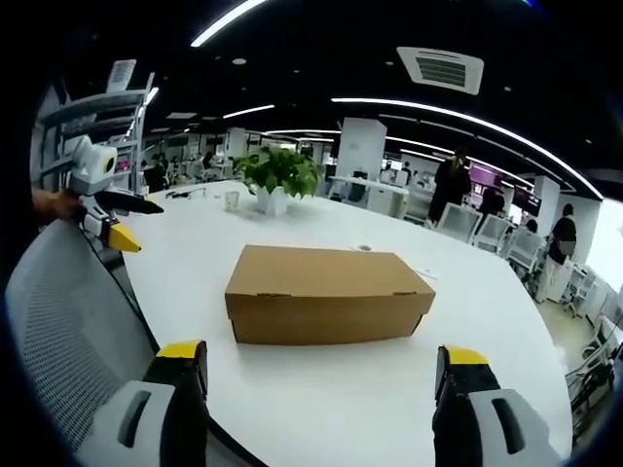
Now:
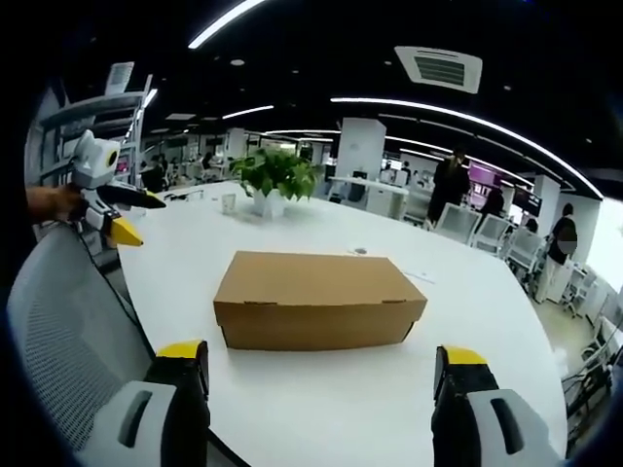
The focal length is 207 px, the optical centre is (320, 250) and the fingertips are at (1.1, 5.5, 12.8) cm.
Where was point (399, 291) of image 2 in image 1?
[408, 284]
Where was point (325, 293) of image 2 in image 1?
[336, 285]
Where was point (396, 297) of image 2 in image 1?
[406, 289]
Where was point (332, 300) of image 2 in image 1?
[343, 291]
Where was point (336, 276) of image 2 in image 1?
[345, 269]
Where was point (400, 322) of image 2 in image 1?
[409, 315]
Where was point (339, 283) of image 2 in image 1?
[349, 276]
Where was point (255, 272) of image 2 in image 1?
[265, 266]
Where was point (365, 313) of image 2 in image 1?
[375, 306]
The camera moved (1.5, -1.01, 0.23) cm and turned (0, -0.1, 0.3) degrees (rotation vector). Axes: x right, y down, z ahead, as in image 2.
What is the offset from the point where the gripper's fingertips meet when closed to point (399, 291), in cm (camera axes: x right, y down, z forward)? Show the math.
Same point in image 1: (408, 284)
Lens distortion: small
Corrected for the turn = (408, 284) rotated by (0, 0.1, -0.3) degrees = (409, 284)
Shift in x = 409 − 399 = 10 px
Pixels from centre = 409 − 320 = 89 px
Depth = (focal length × move right − pixels from centre × move ahead) ÷ shift = (207 × 1.5 − 89 × 0.23) ÷ 10 = (310.5 − 20.47) ÷ 10 = 290.03 ÷ 10 = 29.0 cm
Right of the camera ≈ 11.8 cm
Down from the camera ≈ 6.2 cm
Offset = (right, down, depth) − fingertips = (11.8, 6.2, 29.0) − (1.1, 5.5, 12.8) = (10.7, 0.7, 16.2) cm
Would closing now pinch that exact spot? no
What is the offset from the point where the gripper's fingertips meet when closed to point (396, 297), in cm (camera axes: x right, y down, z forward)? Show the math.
Same point in image 1: (406, 289)
Lens distortion: small
Corrected for the turn = (406, 289) rotated by (0, 0.1, -0.3) degrees = (407, 289)
Shift in x = 407 − 396 = 11 px
Pixels from centre = 407 − 320 = 87 px
Depth = (focal length × move right − pixels from centre × move ahead) ÷ shift = (207 × 1.5 − 87 × 0.23) ÷ 11 = (310.5 − 20.01) ÷ 11 = 290.49 ÷ 11 = 26.4 cm
Right of the camera ≈ 10.4 cm
Down from the camera ≈ 6.5 cm
Offset = (right, down, depth) − fingertips = (10.4, 6.5, 26.4) − (1.1, 5.5, 12.8) = (9.3, 1.0, 13.6) cm
Would closing now pinch that exact spot? no
